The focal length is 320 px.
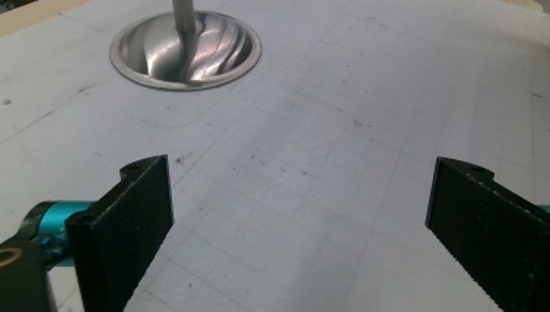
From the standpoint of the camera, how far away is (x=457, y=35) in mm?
399

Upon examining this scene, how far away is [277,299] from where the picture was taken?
0.557 feet

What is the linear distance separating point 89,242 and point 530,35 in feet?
1.781

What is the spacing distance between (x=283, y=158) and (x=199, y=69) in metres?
0.126

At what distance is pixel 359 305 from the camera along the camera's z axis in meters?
0.172

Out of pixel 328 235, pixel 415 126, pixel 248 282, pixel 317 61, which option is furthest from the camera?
pixel 317 61

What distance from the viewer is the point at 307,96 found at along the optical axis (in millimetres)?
289

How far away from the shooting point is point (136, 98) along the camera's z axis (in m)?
0.266

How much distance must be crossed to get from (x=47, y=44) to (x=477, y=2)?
57.2 cm

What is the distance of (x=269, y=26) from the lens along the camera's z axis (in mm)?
368

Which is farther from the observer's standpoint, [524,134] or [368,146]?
[524,134]

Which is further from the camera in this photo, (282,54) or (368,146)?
(282,54)

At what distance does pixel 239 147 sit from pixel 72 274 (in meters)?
0.131

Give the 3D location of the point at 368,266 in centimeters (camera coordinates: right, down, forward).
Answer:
(5.5, 6.5, 18.7)

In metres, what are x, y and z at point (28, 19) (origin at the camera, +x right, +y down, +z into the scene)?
(-0.281, -0.155, 0.352)

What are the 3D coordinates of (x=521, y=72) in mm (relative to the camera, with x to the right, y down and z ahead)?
(274, -93, 354)

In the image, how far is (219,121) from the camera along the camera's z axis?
0.257 metres

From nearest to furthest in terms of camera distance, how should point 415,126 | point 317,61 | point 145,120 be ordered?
point 145,120 → point 415,126 → point 317,61

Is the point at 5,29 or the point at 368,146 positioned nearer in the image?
the point at 368,146

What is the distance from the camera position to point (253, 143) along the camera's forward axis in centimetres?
24.4

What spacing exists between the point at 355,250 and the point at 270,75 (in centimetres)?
18.4

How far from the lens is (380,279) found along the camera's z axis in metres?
0.183

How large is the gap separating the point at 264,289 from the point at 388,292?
0.229 feet
